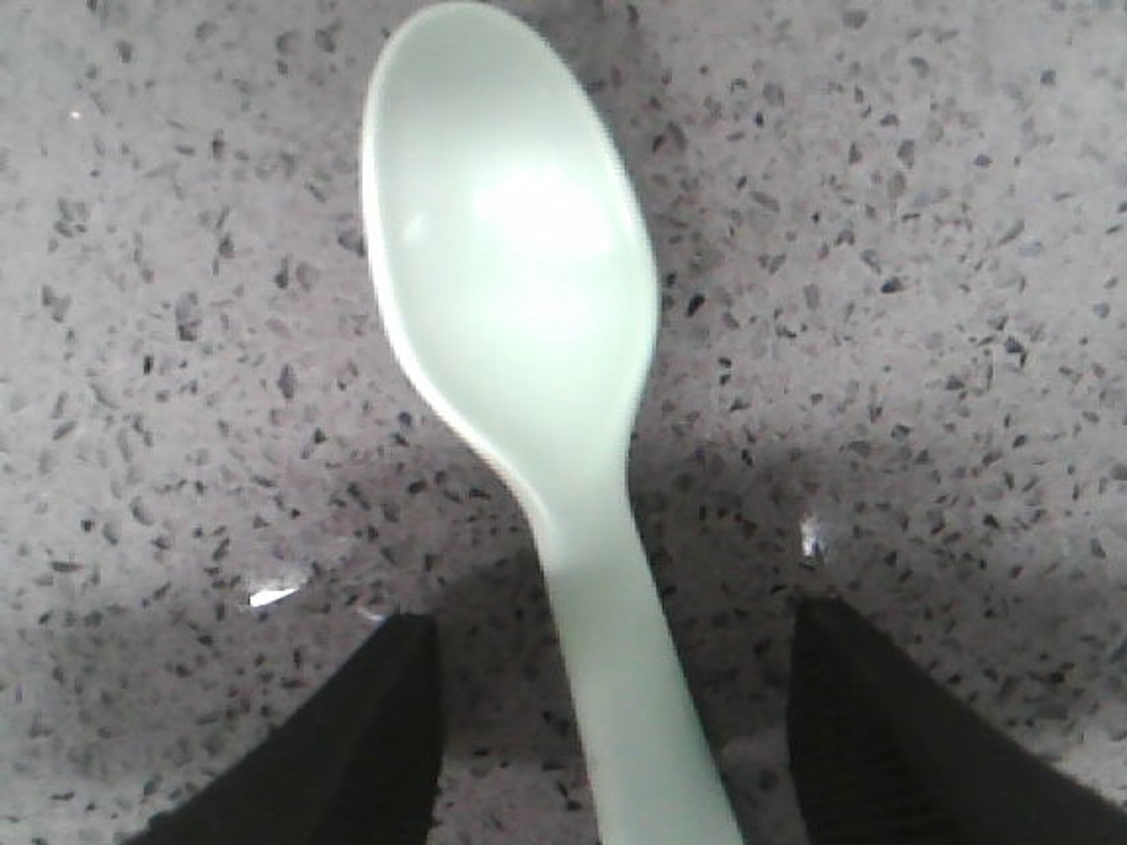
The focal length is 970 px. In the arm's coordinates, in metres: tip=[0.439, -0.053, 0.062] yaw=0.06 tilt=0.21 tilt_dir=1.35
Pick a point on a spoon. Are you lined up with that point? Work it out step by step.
Spoon: at (509, 251)
Where the gripper would land: (614, 672)
Error right in the image ≈ -0.013 m
Error up in the image ≈ 0.052 m
Image right, in the arm's axes = (cos(yaw), sin(yaw)) = (cos(0.06), sin(0.06)) = (0.998, 0.060)
Image up, in the arm's axes = (-sin(yaw), cos(yaw)) = (-0.060, 0.998)
Move = error right × image right + error up × image up = -0.013 × (0.998, 0.060) + 0.052 × (-0.060, 0.998) = (-0.016, 0.051) m
Goal = tip + move = (0.439, -0.053) + (-0.016, 0.051) = (0.423, -0.002) m
Distance to move = √((-0.016)² + 0.051²) = 0.053 m
Lined up (within 0.02 m)? 0.053 ≥ 0.02, so no
